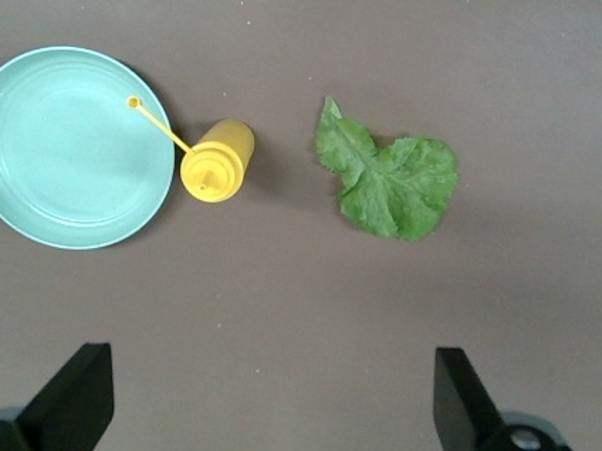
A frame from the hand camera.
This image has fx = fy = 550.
the lettuce at (389, 179) offset left or right - right 3.6 inches
the lettuce at (389, 179) distance from viewpoint - 21.8 inches
